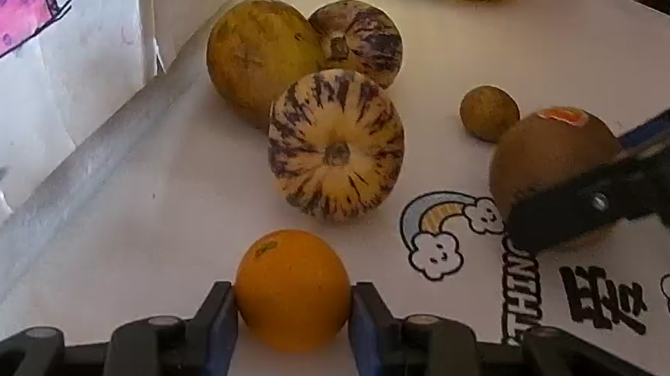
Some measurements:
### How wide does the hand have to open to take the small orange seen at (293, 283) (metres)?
~0.033 m

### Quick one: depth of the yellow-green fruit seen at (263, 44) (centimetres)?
~23.1 cm

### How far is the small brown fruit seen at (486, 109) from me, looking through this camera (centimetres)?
~25.1 cm

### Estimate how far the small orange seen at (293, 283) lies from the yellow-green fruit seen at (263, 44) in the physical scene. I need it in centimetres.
~12.1 cm

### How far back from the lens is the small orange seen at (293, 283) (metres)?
~0.141 m

